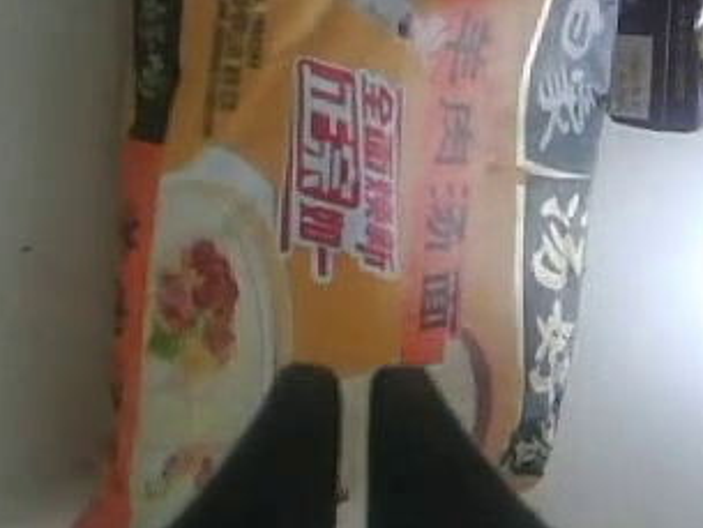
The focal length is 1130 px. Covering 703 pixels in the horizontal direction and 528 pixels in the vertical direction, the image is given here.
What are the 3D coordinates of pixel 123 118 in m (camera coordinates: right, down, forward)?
(-0.048, -0.030, 0.237)

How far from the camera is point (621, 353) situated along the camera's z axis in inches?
15.27

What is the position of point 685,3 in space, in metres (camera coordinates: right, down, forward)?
(0.098, -0.076, 0.328)

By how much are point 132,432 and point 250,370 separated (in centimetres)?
2.6

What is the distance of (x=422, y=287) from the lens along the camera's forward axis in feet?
0.821

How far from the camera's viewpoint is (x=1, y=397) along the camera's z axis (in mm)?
234

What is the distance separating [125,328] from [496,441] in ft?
0.346

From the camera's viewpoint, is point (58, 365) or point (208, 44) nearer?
point (208, 44)

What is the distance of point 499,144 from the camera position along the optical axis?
264mm

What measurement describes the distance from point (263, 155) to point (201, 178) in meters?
0.013

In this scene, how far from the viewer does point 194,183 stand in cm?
21.7

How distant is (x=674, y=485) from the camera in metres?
0.430

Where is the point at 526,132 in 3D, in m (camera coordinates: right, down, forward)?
(0.042, -0.032, 0.272)

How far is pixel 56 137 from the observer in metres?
0.229

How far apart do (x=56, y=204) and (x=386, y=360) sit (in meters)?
0.077

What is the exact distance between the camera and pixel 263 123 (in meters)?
0.218

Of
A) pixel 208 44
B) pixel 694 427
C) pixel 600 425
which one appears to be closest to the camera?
pixel 208 44

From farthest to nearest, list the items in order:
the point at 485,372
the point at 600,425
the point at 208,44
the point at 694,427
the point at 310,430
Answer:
the point at 694,427 → the point at 600,425 → the point at 485,372 → the point at 208,44 → the point at 310,430

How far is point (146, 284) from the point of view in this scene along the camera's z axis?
218mm

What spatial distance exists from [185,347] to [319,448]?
0.125m

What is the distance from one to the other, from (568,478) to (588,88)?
0.148 metres

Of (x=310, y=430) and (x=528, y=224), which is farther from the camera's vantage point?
(x=528, y=224)

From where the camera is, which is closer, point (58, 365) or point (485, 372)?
point (58, 365)
